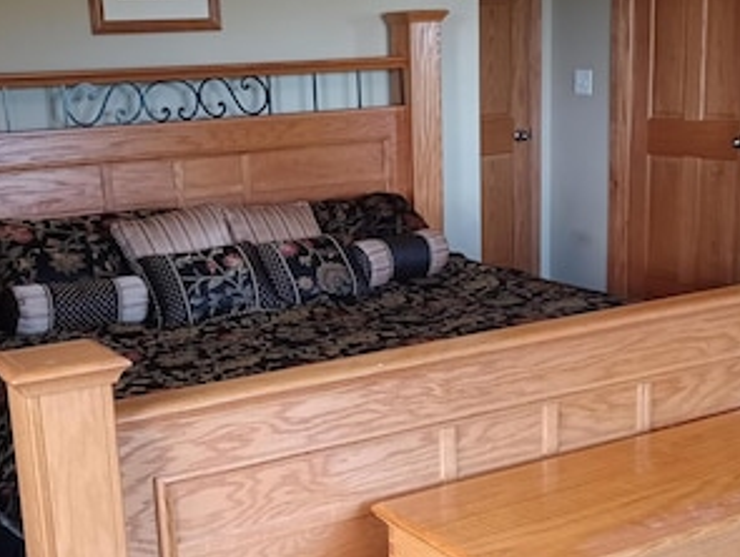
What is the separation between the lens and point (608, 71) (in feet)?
18.3

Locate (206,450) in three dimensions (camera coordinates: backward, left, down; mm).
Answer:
(-2019, 283, 298)

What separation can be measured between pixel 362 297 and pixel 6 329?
3.50 ft

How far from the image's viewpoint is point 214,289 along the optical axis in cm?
343

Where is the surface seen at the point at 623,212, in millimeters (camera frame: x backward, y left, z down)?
(-5668, -1210, -314)

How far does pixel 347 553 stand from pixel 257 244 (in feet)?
5.22

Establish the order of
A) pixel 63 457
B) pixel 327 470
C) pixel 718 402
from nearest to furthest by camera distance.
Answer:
pixel 63 457
pixel 327 470
pixel 718 402

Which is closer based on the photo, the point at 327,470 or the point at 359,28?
the point at 327,470

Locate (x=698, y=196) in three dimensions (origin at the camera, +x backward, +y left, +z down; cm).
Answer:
(-532, -147, -36)

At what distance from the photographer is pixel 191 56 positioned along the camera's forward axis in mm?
4137

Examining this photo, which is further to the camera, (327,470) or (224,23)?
(224,23)

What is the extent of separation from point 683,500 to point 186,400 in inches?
36.3

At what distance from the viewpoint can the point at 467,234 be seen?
4.76 metres

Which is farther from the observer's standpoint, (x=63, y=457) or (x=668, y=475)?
(x=668, y=475)

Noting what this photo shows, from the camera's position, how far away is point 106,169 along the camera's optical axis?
3.90 m

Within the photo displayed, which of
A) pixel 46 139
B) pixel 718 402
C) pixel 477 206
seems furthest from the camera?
pixel 477 206

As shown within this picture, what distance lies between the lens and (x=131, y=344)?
10.2 feet

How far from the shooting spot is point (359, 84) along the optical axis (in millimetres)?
4507

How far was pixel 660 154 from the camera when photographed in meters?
5.47

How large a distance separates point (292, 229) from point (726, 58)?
7.69 ft

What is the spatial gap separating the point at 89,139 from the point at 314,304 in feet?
3.20

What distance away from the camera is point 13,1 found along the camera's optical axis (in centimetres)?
380

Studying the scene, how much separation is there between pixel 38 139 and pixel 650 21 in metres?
2.95
